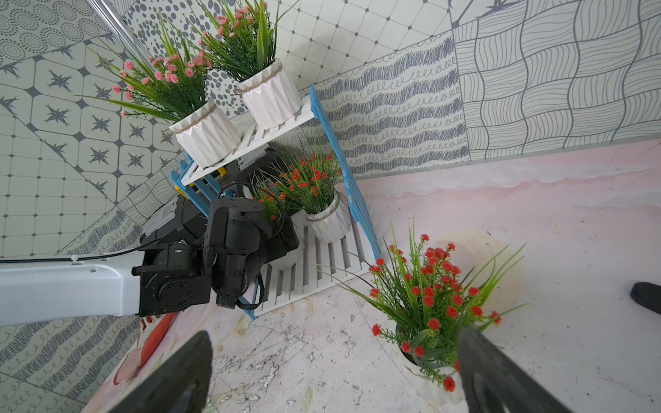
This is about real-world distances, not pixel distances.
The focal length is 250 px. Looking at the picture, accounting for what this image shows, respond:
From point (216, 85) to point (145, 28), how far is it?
22.5 centimetres

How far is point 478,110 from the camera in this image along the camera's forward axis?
0.52 m

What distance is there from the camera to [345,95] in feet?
1.97

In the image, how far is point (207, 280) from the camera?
317 mm

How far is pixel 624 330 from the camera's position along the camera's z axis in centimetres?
28.4

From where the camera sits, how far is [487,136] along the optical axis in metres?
0.54

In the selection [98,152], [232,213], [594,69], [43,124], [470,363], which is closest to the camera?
[470,363]

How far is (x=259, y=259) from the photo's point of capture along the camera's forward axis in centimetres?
36.9

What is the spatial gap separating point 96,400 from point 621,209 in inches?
41.05

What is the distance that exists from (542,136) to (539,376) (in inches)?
16.74

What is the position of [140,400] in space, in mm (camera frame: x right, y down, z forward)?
(-46, 44, 63)

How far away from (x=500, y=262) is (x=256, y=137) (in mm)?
440

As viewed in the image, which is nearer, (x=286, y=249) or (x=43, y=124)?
(x=286, y=249)

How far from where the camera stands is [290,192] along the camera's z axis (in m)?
0.52

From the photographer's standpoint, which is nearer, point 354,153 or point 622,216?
point 622,216

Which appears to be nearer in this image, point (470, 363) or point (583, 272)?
point (470, 363)

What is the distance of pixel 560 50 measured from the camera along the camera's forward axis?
41.0 cm

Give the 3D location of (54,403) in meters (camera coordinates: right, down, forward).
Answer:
(-0.616, 0.409, 0.577)

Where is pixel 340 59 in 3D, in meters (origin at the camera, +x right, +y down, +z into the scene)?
(0.021, -0.304, 0.549)

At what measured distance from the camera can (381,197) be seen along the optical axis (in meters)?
0.62

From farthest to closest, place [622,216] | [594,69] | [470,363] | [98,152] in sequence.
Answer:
[98,152] → [594,69] → [622,216] → [470,363]

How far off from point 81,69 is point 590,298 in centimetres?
110.2

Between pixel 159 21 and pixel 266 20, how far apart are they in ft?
1.68
